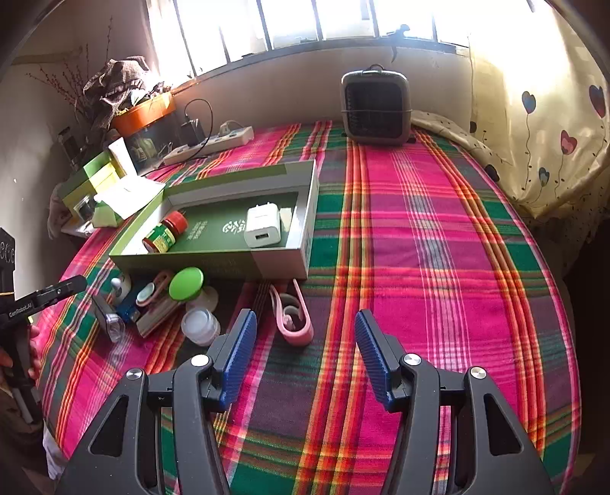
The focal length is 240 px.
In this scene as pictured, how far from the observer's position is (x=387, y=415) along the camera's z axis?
0.11m

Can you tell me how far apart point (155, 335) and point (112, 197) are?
33.6 centimetres

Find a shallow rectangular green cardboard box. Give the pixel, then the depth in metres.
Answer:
(214, 263), 0.190 metres

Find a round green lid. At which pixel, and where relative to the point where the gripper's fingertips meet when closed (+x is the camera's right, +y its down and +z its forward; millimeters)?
[186, 284], offset (-95, -14, 40)

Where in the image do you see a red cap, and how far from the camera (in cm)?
(176, 221), 24.7 cm

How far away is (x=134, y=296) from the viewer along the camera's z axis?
19.4cm

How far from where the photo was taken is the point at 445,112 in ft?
1.35

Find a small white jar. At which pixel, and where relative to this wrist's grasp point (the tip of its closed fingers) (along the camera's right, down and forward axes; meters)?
(200, 326), offset (-0.077, 0.016, 0.026)

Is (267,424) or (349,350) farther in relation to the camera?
(349,350)

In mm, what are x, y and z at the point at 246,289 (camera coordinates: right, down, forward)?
(-48, 29, 194)

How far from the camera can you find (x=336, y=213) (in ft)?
0.80

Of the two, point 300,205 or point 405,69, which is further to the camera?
point 405,69

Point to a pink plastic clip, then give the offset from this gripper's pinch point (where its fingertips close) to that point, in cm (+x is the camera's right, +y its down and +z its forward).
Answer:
[292,316], offset (-0.9, 0.6, 3.0)

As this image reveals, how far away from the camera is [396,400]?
0.06 m

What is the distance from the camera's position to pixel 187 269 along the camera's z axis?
0.595ft

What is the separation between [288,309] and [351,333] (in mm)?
47

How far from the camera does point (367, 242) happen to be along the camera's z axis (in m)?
0.21

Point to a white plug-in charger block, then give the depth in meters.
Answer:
(262, 225), 0.213 meters

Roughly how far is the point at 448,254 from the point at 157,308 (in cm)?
26.8

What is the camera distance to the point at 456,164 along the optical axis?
290 mm

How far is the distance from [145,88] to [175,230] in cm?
67.9

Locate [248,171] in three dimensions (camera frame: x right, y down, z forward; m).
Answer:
(-0.071, -0.108, 0.283)

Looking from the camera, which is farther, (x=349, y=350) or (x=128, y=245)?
(x=128, y=245)
